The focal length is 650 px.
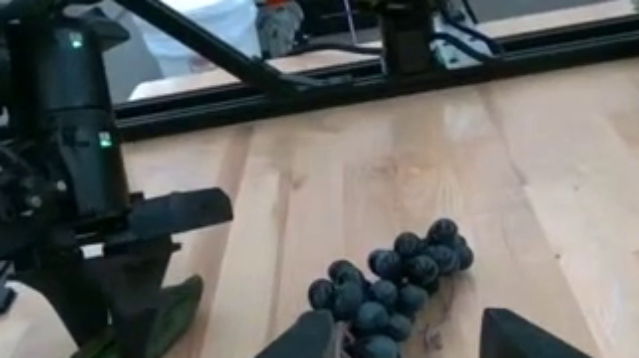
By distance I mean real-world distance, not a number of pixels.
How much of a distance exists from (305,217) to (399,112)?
0.186m

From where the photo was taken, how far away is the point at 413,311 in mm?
357

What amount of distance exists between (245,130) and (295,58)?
0.181 meters

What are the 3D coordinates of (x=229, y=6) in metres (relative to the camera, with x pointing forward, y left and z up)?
(2.217, 0.298, 0.574)

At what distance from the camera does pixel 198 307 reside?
0.436 meters

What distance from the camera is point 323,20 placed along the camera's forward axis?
11.105ft

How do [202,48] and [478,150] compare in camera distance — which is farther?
[202,48]

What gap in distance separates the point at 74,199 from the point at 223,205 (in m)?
0.080

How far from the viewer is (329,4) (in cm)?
337.8

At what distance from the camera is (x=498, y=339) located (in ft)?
0.302

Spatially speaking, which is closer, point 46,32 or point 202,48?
point 46,32

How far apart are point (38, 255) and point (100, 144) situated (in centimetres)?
7.0

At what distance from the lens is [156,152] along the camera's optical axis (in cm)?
67.5

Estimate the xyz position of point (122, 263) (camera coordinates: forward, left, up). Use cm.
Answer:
(36.1, 11.0, -4.8)

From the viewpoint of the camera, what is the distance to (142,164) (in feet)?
2.156

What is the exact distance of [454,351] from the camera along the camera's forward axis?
35.9 centimetres

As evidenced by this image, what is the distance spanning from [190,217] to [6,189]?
0.092 m

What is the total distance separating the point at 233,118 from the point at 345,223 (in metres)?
0.250

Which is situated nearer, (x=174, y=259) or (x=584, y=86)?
(x=174, y=259)

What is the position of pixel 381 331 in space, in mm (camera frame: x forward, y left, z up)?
(340, -33, -82)

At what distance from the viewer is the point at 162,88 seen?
0.823 meters

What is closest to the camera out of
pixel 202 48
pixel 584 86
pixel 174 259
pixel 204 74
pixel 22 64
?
pixel 22 64

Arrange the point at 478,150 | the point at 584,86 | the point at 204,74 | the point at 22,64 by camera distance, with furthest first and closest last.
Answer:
the point at 204,74 > the point at 584,86 > the point at 478,150 > the point at 22,64
